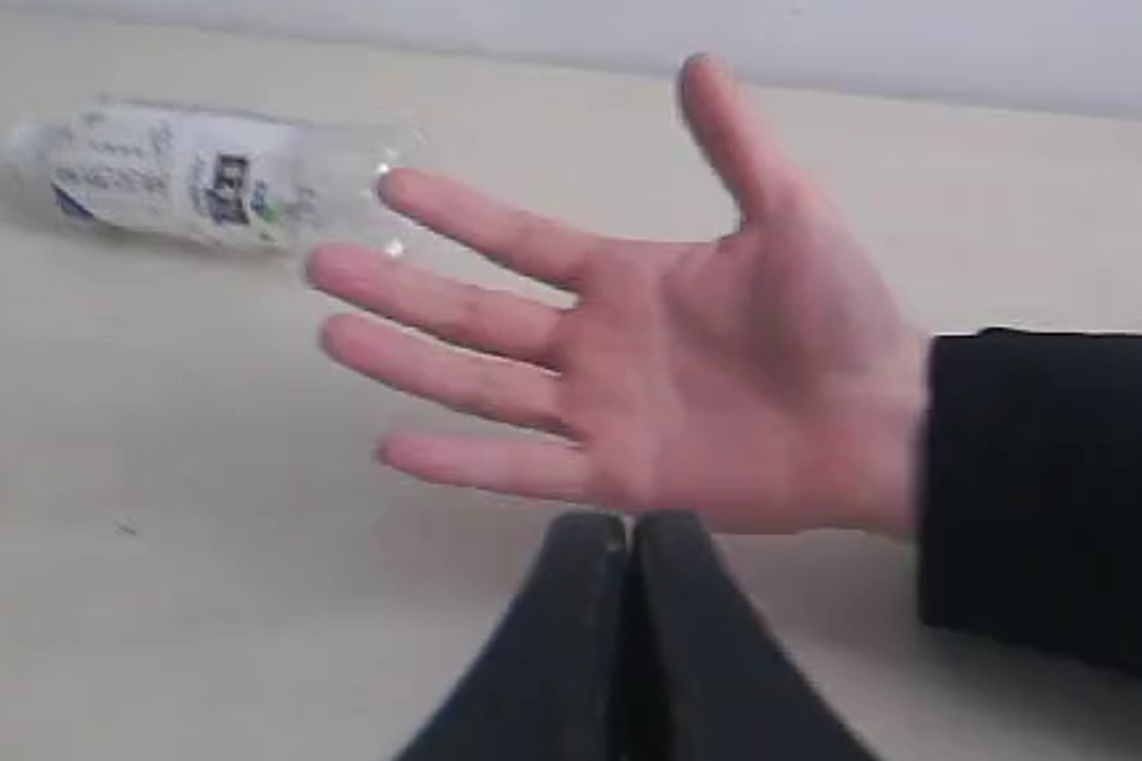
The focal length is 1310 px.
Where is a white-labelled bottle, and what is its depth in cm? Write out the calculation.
Pixel: (219, 176)
Opposite edges: (203, 240), (215, 110)
Apparent size = sqrt((215 - 203)^2 + (240 - 110)^2) = 131 px
Actual size ≈ 5.9 cm
Distance from the camera = focal length * actual size / apparent size = 1310 * 5.9 / 131 = 59.0 cm
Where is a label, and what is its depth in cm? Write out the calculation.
Pixel: (161, 168)
Opposite edges: (170, 231), (183, 110)
Apparent size = sqrt((183 - 170)^2 + (231 - 110)^2) = 122 px
Actual size ≈ 5.5 cm
Distance from the camera = focal length * actual size / apparent size = 1310 * 5.5 / 122 = 59.1 cm
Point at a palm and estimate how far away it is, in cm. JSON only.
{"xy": [728, 376], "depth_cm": 35.7}
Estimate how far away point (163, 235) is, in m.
0.627
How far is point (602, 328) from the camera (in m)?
0.369
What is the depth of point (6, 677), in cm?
42.0
